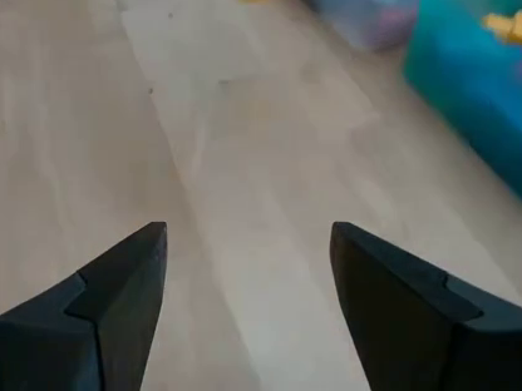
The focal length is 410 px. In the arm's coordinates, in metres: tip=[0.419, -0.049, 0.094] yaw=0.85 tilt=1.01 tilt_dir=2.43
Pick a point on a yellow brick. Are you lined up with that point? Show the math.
Yellow brick: pixel (502, 23)
Where the gripper would land if it went straight down: (238, 336)
Offset right in the picture ~ 0.194 m
Offset up in the picture ~ 0.202 m
Picture right, in the arm's axes = (cos(yaw), sin(yaw)) = (cos(0.85), sin(0.85)) = (0.660, 0.751)
Picture up, in the arm's axes = (-sin(yaw), cos(yaw)) = (-0.751, 0.660)
Move = offset right * picture right + offset up * picture up = 0.194 * (0.660, 0.751) + 0.202 * (-0.751, 0.660) = (-0.024, 0.279) m
Target = tip + move = (0.419, -0.049) + (-0.024, 0.279) = (0.395, 0.230) m
Distance to move = sqrt((-0.024)**2 + 0.279**2) = 0.280 m
Lined up (within 0.02 m)? 0.280 >= 0.02, so no
